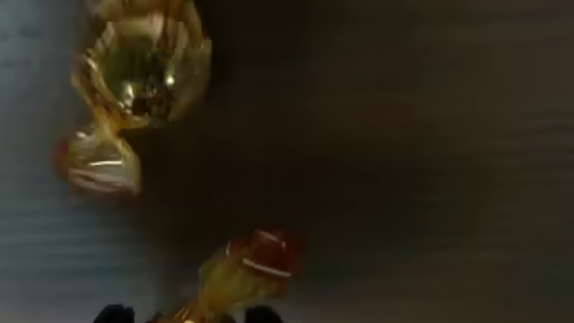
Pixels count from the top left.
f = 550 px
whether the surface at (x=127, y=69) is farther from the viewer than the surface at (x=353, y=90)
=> No.
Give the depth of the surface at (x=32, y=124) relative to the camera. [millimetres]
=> 101 mm.
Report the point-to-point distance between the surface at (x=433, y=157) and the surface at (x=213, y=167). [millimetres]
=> 47 mm.
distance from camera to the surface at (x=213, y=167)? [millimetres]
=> 113 mm.
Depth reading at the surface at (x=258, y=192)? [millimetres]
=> 118 mm.
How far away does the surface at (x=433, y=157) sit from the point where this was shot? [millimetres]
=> 123 mm.
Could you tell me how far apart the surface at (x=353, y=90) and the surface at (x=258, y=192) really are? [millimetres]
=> 29 mm.
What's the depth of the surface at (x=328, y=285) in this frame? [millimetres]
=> 131 mm.
